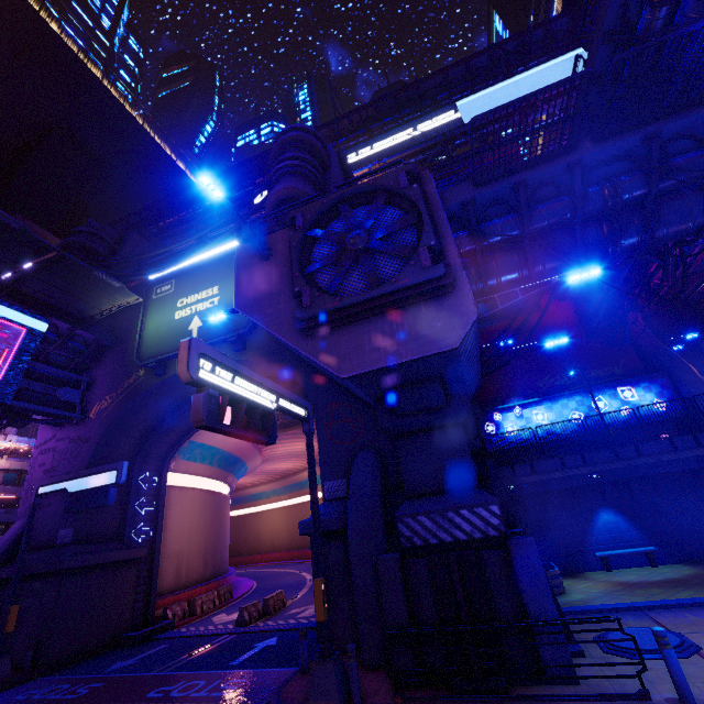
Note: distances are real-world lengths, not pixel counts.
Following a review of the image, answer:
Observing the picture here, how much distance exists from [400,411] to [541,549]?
12769 mm

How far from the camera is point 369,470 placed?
12664 mm

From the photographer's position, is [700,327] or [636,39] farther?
[700,327]

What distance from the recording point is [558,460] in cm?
1872

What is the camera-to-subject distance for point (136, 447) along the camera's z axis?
68.6ft

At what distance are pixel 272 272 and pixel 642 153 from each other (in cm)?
1179

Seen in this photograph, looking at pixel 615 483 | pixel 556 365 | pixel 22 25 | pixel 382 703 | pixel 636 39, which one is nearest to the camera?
pixel 382 703

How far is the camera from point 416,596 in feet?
29.4

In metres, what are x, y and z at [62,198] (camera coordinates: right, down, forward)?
(-52.80, -27.95, 64.12)

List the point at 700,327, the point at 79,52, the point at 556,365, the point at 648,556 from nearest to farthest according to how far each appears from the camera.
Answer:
the point at 648,556
the point at 556,365
the point at 700,327
the point at 79,52

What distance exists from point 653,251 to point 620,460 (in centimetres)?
1092

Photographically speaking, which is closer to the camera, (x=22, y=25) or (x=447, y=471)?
(x=447, y=471)

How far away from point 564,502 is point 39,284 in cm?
2789

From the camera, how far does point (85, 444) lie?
1905 centimetres

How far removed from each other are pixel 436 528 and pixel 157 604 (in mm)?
19452

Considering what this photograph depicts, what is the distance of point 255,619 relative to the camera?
701 inches

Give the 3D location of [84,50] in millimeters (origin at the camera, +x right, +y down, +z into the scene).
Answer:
(-58402, -65837, 76750)

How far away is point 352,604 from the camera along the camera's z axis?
1151 centimetres

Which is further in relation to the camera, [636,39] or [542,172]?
[636,39]

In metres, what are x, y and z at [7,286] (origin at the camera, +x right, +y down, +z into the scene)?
(-15.95, -3.03, 16.28)

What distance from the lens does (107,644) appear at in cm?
1677

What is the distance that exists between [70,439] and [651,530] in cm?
2996

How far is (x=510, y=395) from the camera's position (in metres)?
27.4
